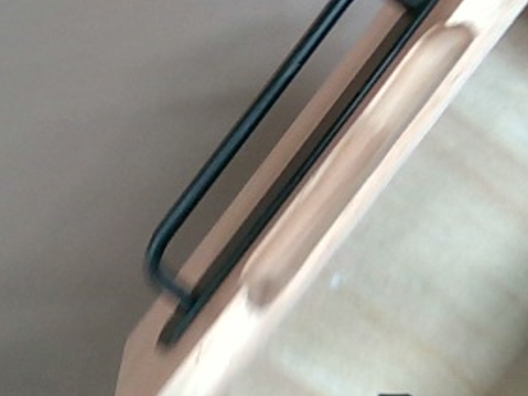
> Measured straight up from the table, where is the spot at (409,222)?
17.0 cm
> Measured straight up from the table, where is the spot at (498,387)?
17.3 cm
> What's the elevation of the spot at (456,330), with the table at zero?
17.1 cm
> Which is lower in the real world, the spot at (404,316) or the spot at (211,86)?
The spot at (211,86)
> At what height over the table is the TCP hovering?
39.0 cm
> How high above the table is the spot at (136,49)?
0.0 cm
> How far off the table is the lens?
54.8 cm
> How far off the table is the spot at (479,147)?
17.1 cm
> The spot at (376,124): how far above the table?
30.3 cm
